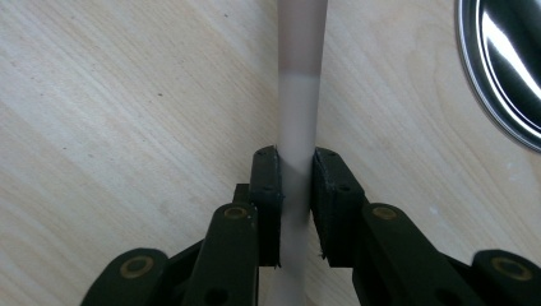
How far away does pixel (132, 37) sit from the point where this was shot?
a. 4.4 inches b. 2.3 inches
a.

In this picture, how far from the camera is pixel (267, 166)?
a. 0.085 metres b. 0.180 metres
a.

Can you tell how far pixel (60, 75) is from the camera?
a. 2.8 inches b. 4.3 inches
b.

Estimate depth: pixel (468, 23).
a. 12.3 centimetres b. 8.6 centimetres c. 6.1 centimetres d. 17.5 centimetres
a.

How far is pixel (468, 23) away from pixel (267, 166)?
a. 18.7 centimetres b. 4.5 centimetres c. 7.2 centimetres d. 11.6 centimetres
d.

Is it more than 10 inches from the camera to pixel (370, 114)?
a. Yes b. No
b.

